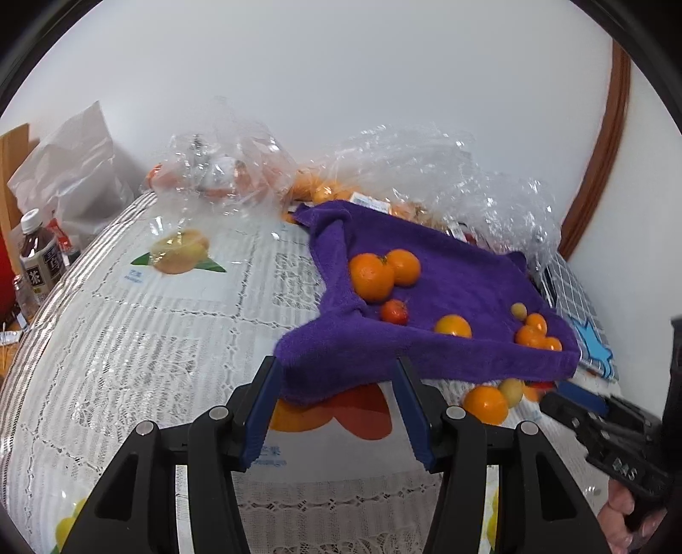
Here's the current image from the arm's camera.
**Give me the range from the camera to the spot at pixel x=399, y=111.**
37.0 cm.

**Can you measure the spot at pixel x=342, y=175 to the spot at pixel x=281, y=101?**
17.3 cm.

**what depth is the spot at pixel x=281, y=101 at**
33.9 cm.

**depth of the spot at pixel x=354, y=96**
34.7 cm.

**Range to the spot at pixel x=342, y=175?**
37.1 cm.

